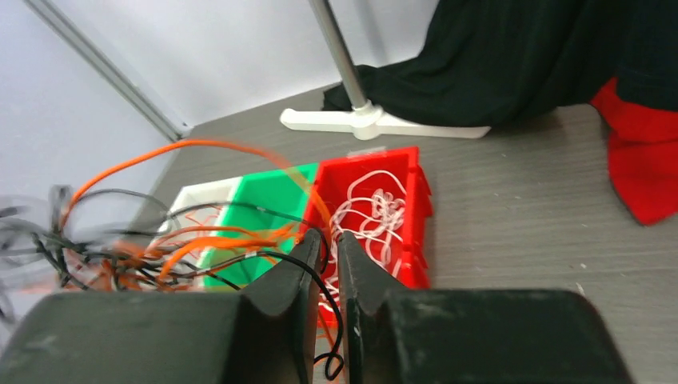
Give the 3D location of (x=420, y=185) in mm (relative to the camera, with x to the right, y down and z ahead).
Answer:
(87, -11, 349)

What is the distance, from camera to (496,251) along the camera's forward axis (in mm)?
336

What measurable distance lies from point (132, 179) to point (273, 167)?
423 mm

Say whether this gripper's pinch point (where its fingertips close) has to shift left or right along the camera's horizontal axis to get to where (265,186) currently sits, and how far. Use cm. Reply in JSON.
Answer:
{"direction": "left", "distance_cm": 8.8}

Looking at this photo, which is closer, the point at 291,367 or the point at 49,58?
the point at 291,367

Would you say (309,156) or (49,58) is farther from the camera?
(49,58)

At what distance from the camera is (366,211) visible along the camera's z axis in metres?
0.415

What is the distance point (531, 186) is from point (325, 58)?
17.97 inches

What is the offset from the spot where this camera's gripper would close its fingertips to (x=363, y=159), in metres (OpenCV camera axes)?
(0.035, -0.059, 0.235)

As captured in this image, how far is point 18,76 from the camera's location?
0.626 metres

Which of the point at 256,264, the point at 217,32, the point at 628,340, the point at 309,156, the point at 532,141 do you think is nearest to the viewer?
the point at 628,340

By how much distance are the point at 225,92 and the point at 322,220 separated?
0.519m

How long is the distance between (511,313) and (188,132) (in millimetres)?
955

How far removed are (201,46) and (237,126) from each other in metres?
0.173

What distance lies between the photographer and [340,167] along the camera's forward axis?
1.310 ft

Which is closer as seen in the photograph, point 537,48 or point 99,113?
point 537,48

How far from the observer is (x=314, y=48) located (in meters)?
0.655

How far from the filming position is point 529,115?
0.356 metres

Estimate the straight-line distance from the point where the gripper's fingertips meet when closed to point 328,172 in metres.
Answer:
0.262

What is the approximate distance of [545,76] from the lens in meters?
0.296

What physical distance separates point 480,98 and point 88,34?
0.792 meters

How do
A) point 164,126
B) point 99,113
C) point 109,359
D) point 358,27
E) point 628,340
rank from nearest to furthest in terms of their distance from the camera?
1. point 109,359
2. point 628,340
3. point 358,27
4. point 99,113
5. point 164,126

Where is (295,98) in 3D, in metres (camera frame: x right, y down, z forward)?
(-0.081, -0.201, 0.713)

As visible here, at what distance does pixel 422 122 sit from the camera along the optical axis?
46.2 centimetres

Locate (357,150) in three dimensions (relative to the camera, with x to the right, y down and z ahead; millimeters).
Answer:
(35, -69, 522)

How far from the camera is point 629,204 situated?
11.64 inches

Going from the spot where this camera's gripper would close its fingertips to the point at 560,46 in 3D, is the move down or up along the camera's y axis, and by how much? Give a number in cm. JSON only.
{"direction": "up", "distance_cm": 13.5}
